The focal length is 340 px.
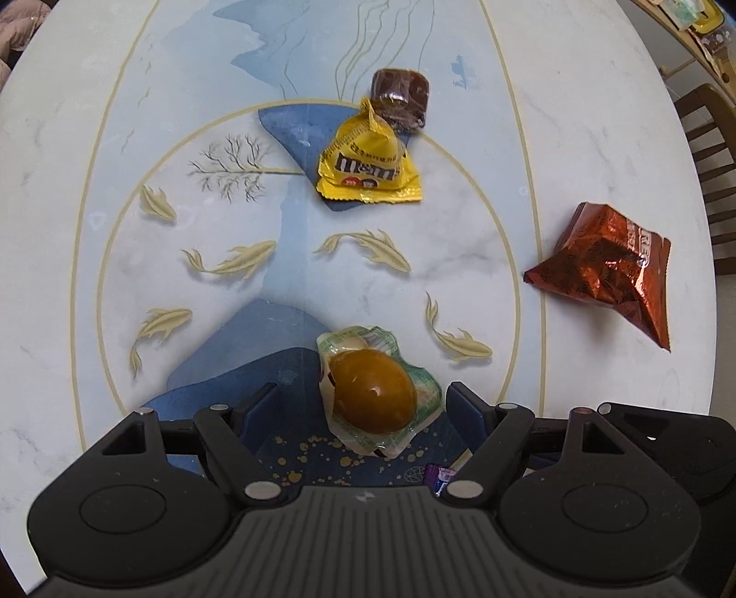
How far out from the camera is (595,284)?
0.162 meters

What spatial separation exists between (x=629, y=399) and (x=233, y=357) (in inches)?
11.33

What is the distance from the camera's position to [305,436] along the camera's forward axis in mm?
171

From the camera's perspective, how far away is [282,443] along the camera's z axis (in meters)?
0.169

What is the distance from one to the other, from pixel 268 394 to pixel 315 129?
14.7 cm

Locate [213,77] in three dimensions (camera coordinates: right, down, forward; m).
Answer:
(-0.098, -0.149, 0.171)

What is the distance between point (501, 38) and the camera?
0.687ft

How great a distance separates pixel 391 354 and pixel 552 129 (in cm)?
21.1

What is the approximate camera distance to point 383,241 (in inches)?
7.21

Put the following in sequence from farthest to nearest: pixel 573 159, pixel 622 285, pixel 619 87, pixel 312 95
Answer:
pixel 619 87, pixel 573 159, pixel 312 95, pixel 622 285

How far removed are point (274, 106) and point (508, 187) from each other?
15.4 centimetres

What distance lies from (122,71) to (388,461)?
321mm

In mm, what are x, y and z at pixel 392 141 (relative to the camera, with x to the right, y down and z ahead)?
(13, -76, 147)

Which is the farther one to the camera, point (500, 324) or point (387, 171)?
point (500, 324)

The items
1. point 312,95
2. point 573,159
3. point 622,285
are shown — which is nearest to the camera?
point 622,285

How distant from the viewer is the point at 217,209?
0.169m

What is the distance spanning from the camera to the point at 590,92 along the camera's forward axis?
0.730 feet

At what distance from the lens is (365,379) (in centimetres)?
14.6

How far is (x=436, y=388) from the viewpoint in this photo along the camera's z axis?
0.511 feet

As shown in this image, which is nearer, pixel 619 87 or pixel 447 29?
pixel 447 29

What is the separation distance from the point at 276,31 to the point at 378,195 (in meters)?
0.150

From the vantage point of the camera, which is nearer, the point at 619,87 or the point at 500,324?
the point at 500,324

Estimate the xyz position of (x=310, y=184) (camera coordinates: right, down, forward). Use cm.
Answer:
(-2.9, -6.7, 17.8)
